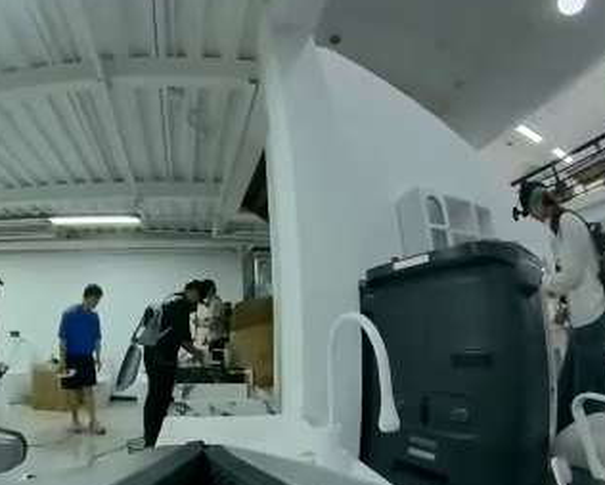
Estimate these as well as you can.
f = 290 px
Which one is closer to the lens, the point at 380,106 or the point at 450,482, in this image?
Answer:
point at 450,482
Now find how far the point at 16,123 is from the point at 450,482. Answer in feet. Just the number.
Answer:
11.3
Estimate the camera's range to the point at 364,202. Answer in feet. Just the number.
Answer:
7.8
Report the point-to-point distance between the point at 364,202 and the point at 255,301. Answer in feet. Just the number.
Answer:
3.8
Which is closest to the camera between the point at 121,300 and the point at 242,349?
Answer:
point at 242,349
